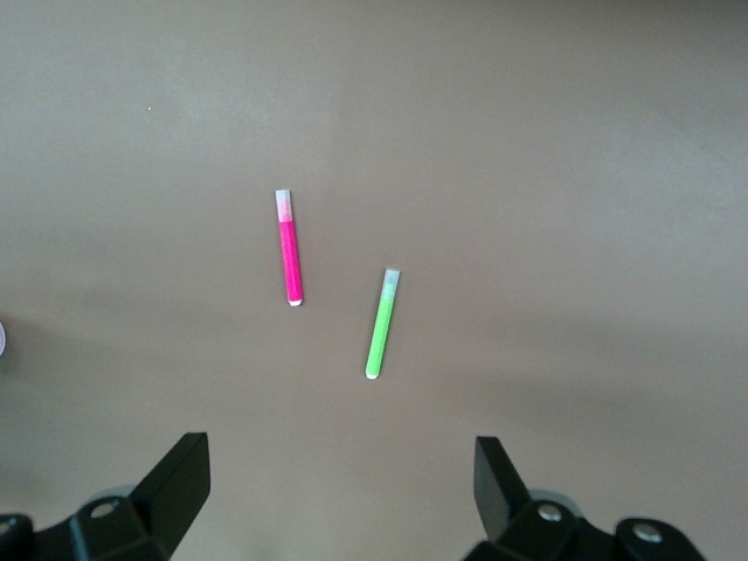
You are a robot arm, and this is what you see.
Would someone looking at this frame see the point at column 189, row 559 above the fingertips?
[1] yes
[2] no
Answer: [2] no
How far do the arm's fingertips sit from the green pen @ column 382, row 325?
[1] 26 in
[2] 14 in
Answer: [2] 14 in
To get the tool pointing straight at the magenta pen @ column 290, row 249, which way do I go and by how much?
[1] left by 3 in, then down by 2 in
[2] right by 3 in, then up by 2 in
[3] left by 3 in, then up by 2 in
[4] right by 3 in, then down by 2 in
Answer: [3] left by 3 in, then up by 2 in
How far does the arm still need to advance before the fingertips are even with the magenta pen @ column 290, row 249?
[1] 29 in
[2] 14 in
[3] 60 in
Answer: [2] 14 in
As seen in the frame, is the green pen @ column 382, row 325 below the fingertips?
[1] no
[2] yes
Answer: [1] no
